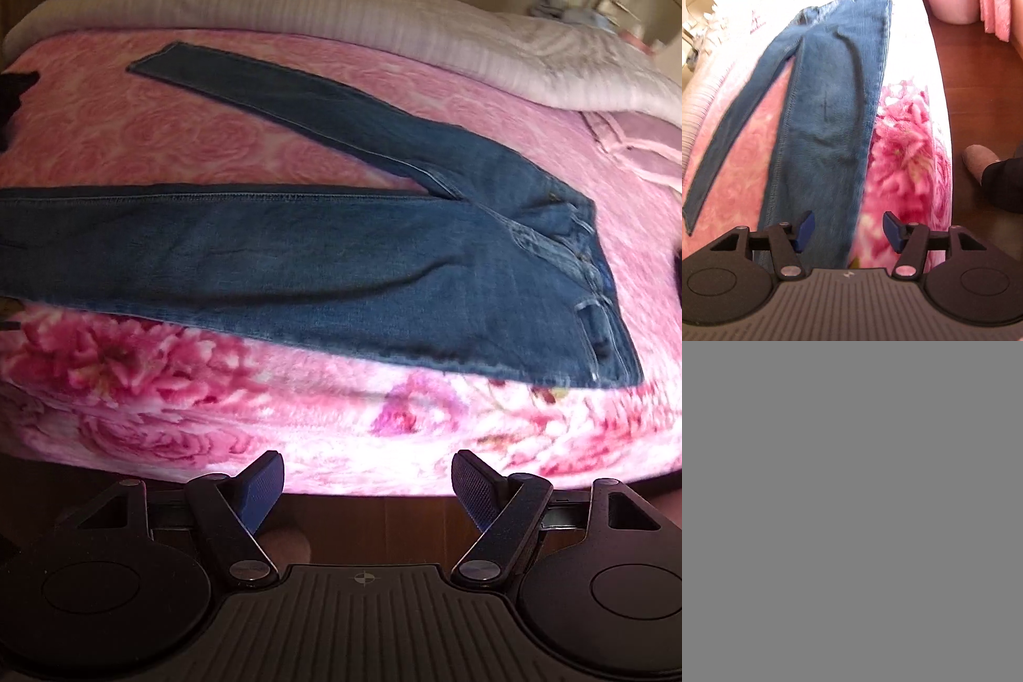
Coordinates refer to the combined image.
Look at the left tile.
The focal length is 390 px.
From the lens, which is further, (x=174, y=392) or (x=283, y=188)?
(x=283, y=188)

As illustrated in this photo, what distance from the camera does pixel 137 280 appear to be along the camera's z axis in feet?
1.09

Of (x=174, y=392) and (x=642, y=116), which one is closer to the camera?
(x=174, y=392)

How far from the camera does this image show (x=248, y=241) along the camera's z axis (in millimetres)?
384

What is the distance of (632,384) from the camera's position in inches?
16.89

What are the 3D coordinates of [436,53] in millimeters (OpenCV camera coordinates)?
(201, -662, 697)

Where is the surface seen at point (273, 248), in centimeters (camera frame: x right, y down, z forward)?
(-6.9, -9.3, 38.6)

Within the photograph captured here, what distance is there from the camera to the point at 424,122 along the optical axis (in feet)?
1.88

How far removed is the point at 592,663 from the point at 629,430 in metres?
0.56

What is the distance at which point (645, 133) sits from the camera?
2.351 feet

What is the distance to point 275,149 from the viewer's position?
0.47m

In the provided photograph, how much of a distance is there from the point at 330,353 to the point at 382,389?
2.28 inches

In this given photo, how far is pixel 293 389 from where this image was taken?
339 mm

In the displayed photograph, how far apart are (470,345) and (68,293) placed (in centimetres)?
40.7

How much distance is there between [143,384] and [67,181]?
12.24 inches

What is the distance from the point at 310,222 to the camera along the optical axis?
41.3 centimetres

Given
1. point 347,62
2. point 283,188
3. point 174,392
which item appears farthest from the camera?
point 347,62
